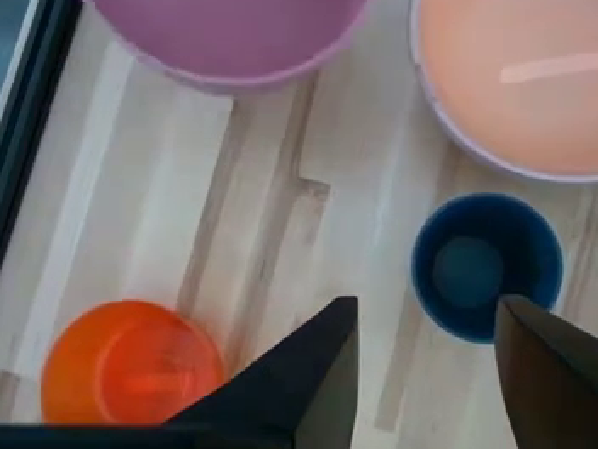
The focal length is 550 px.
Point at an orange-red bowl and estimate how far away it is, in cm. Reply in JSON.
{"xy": [133, 366], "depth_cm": 40.0}
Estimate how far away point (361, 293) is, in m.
0.394
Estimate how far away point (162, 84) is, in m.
0.418
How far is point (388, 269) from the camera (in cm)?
39.4
